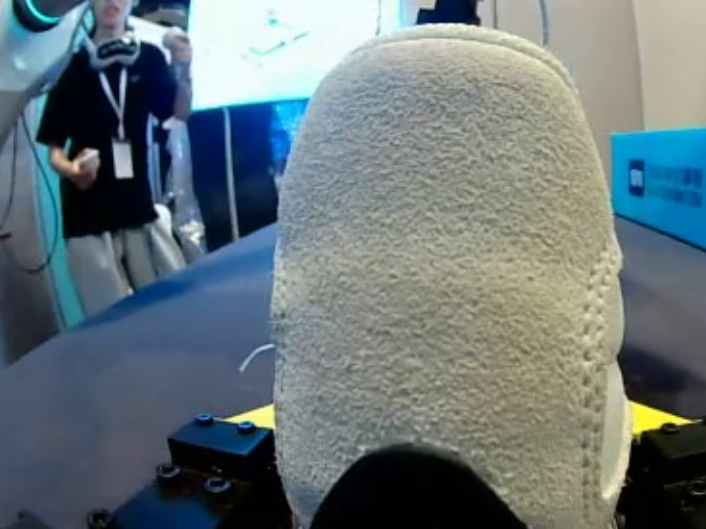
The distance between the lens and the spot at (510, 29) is 5 ft.
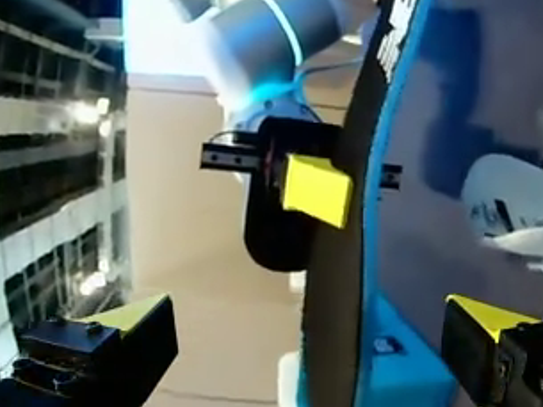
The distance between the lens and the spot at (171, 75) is 7 ft.
